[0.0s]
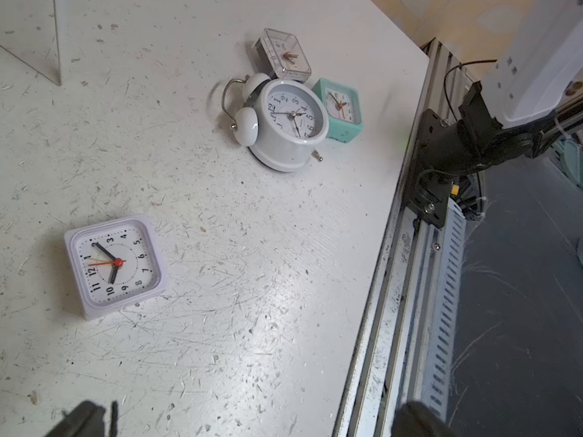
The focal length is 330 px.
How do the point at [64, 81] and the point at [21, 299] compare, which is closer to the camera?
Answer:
point at [21, 299]
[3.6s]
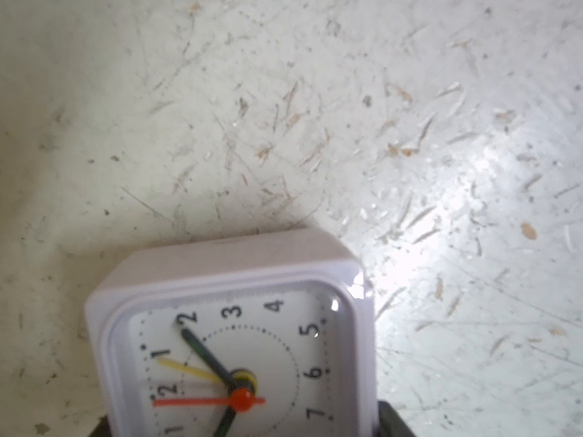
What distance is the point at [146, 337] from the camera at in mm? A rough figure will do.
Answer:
72
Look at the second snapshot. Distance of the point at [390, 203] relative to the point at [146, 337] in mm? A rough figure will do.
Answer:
76
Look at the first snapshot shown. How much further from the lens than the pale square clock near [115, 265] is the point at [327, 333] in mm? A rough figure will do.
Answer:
107
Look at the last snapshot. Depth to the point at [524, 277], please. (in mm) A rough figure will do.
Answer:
113
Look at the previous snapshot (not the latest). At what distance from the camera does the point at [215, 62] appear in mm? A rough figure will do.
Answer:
378
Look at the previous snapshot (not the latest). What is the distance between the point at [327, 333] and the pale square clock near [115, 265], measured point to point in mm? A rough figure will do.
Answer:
207
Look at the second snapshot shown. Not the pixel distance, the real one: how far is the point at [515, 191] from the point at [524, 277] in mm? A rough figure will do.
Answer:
26
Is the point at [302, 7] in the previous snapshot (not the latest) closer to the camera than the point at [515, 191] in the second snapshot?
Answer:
No.
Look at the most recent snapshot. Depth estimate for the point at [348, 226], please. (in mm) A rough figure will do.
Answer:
103
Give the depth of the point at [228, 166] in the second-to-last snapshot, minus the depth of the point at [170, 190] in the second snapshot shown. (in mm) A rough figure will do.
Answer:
245
